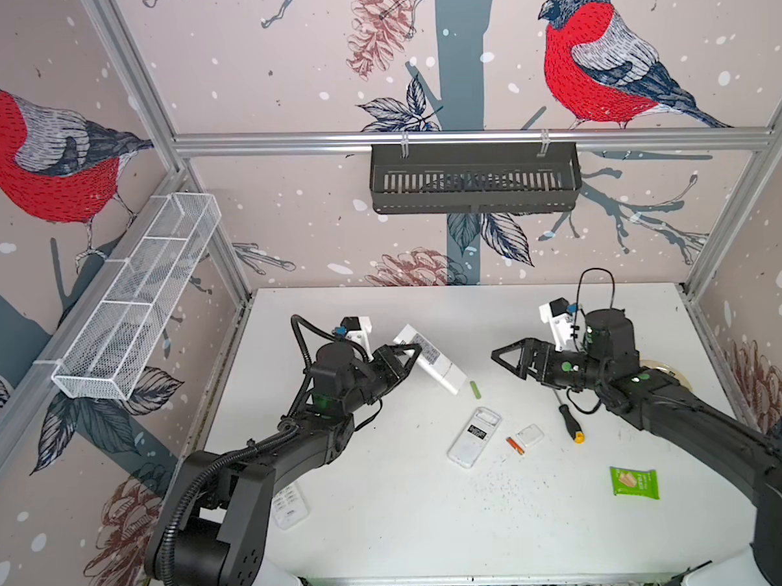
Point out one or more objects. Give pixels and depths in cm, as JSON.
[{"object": "white battery cover", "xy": [531, 434], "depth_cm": 96.0}, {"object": "green snack packet", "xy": [625, 482], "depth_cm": 88.9}]
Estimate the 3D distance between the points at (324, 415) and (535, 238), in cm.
70.8
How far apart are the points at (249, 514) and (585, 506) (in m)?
0.632
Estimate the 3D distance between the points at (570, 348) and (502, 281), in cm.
50.8
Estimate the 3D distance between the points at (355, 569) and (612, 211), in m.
0.925
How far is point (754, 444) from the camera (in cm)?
49.9
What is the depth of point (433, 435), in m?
0.969
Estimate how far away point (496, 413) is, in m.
0.991
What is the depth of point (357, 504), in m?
0.874
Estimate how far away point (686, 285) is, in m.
1.255
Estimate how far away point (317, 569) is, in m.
0.808
